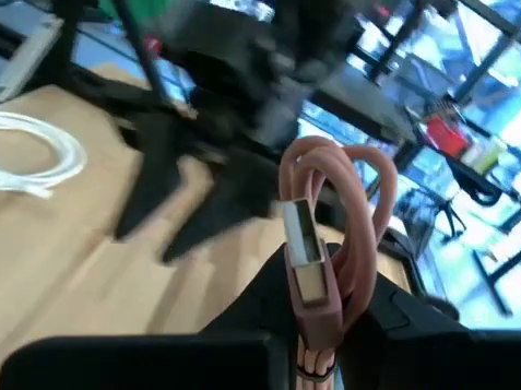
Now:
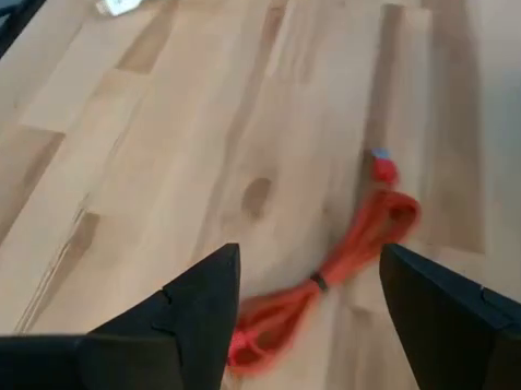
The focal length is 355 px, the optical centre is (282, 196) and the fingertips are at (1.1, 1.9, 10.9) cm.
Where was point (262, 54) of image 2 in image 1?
[72, 267]
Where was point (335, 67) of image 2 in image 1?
[129, 294]
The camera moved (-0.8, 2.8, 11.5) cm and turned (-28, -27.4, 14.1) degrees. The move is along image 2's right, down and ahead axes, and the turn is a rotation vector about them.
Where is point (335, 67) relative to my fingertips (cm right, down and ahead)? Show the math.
Match in image 1: (129, 294)
Lens distortion: small
With the camera's turn undone = (129, 294) rotated by (28, 27.4, -14.1) degrees = (315, 126)
Parallax in y = 126 - 67 = 59 px
Pixels from centre = 126 - 196 = -70 px
Depth = (focal length × move down - pixels from centre × move ahead) / parallax = (355 × 2.8 - (-70) × 11.5) / 59 = (994 - (-805)) / 59 = 1799 / 59 = 30.5 cm
Right of the camera = (x - centre x) × depth / focal length = (335 - 282) × 30.5 / 355 = 4.6 cm
Down from the camera = (y - centre y) × depth / focal length = (67 - 196) × 30.5 / 355 = -11.1 cm
From the fingertips = (right, down, depth) - fingertips = (4.6, -11.1, 30.5) - (1.1, 1.9, 10.9) = (3.5, -13.0, 19.6) cm
Is that point where the fingertips would close? no
